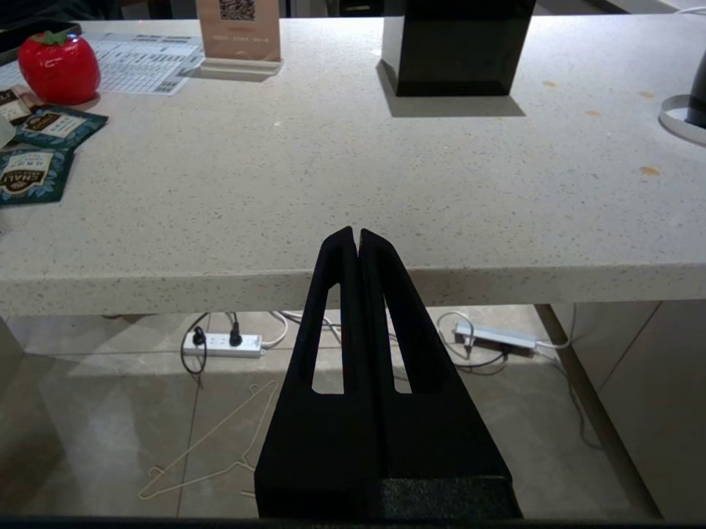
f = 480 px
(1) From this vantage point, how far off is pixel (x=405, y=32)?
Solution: 50.4 cm.
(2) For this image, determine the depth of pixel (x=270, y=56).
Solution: 59.8 cm.
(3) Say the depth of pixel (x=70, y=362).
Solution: 124.0 cm.
